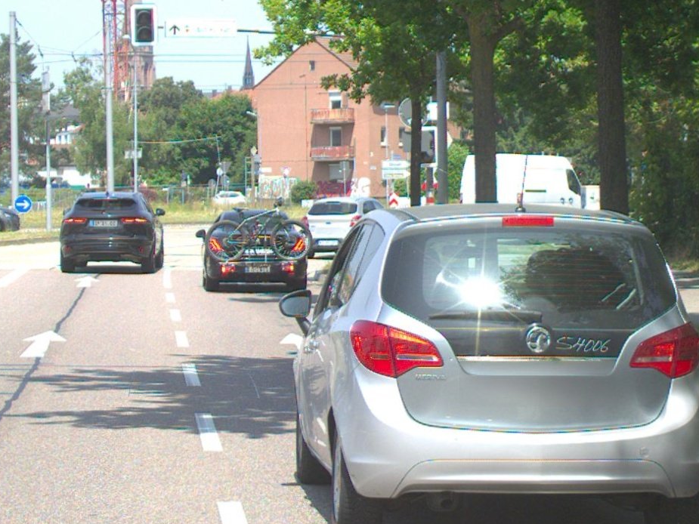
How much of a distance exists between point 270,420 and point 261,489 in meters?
4.63

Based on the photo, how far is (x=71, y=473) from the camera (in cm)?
1515

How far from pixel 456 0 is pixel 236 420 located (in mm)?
20382

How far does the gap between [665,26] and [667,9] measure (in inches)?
8.0

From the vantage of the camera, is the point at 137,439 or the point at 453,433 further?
the point at 137,439

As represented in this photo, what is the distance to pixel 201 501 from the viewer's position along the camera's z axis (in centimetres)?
1382

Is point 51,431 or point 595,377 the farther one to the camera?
point 51,431

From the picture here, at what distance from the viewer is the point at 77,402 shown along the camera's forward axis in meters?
20.1

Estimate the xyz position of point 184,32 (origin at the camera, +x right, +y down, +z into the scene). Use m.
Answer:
(-3.92, -5.46, 61.75)

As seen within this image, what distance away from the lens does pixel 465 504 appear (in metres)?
10.8

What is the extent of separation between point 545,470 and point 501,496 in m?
0.21

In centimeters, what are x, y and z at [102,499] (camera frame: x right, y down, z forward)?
(-132, 126, 1381)

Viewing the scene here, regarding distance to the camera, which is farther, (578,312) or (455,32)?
(455,32)

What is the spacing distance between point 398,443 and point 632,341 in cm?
108

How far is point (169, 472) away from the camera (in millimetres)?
15242

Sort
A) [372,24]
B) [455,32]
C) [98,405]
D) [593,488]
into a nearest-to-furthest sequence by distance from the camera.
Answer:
1. [593,488]
2. [98,405]
3. [455,32]
4. [372,24]

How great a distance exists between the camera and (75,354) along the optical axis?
26.1 m

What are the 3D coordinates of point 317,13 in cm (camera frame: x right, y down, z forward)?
(-60, -466, 4865)

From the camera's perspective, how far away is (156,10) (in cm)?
6163

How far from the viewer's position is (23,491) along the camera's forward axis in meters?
14.1

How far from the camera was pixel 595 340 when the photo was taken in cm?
1094

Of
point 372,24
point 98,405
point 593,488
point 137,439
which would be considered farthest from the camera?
point 372,24

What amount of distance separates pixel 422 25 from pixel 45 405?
2518cm
